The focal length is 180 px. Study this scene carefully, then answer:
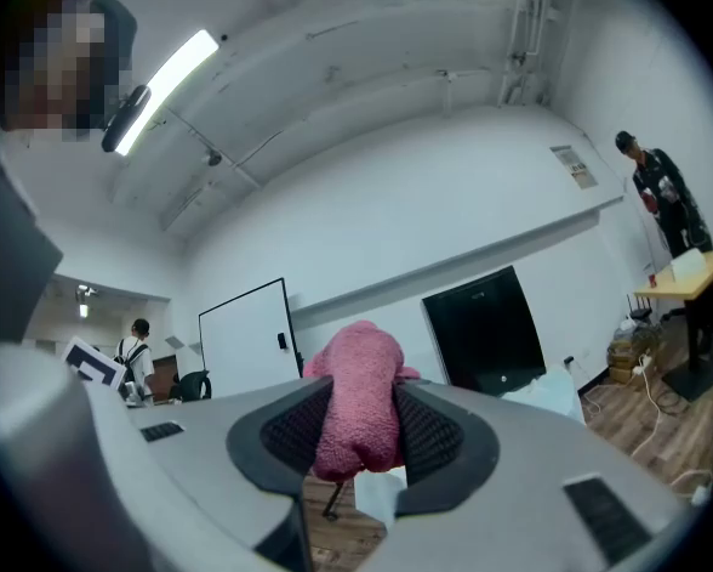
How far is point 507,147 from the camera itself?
1.131m

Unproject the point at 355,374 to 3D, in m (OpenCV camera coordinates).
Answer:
(-0.001, 0.050, 0.097)

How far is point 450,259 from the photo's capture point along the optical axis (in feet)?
3.768

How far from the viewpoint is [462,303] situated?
62.2 centimetres

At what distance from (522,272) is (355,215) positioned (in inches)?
53.31

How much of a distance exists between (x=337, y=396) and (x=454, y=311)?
655 mm

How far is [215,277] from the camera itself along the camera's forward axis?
1.754 m

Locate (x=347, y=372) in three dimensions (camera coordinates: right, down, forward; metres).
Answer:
(-0.005, 0.049, 0.099)

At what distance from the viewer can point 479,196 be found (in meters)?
1.143

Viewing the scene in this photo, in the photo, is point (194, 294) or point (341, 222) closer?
point (341, 222)

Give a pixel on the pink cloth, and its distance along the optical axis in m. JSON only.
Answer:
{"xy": [358, 402], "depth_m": 0.090}

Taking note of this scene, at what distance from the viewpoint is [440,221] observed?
3.914 feet

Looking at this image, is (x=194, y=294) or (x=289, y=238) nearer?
(x=289, y=238)

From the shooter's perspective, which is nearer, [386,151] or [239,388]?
[239,388]

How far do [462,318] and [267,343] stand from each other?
1.249 metres

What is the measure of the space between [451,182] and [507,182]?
48.5 cm

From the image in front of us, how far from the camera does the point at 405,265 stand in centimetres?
120.7

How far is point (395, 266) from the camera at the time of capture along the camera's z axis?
1225 mm
